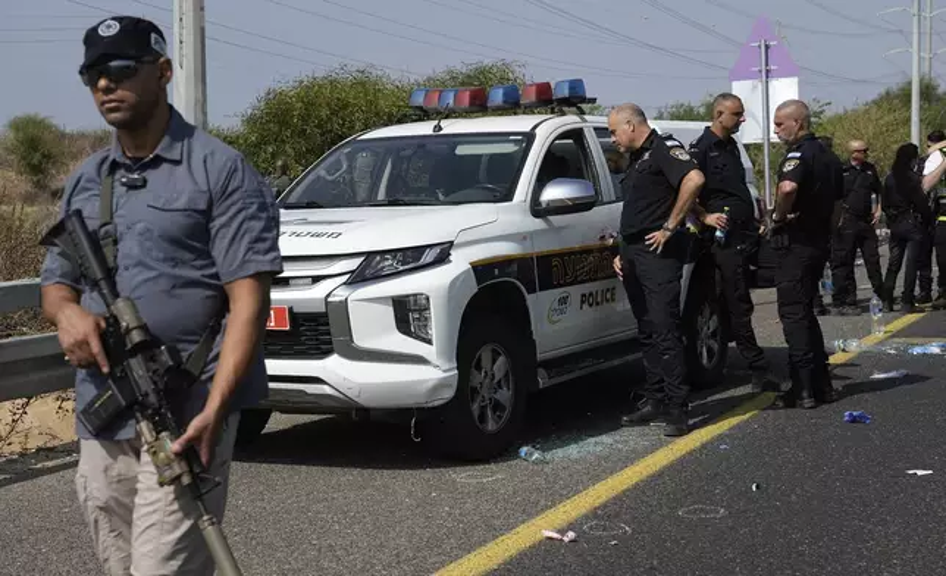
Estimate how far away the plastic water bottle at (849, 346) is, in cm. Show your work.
Edges: (833, 345), (862, 345)
Physical size ≈ 24.6 cm
Apparent size = 862 - 833 = 29 px
Focal length ≈ 1270 px
Depth = focal length * physical size / apparent size = 1270 * 24.6 / 29 = 1077.3 cm
